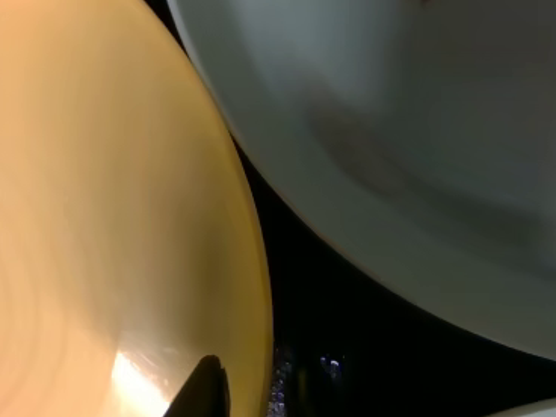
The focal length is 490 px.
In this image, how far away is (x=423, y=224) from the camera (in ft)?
0.34

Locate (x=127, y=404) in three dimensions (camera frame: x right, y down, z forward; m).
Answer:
(-0.033, 0.043, 0.105)

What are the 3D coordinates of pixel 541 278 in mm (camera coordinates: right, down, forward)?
(53, 14, 103)

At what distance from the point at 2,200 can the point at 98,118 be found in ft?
0.10

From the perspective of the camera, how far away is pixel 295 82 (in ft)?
0.33

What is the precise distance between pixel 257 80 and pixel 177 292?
46 millimetres

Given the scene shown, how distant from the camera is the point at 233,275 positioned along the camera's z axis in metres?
0.10

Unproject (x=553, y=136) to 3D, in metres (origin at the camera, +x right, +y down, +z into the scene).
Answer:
(0.055, -0.014, 0.102)

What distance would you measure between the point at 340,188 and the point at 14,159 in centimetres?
6.9

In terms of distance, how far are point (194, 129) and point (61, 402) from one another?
68mm

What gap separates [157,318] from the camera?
10.2 cm

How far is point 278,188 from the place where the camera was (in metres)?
0.09

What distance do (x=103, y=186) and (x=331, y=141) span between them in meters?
0.05

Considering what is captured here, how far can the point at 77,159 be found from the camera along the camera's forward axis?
3.92 inches

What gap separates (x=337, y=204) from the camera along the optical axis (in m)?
0.10

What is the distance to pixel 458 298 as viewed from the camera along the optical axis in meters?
0.10

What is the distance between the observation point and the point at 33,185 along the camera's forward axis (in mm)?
101
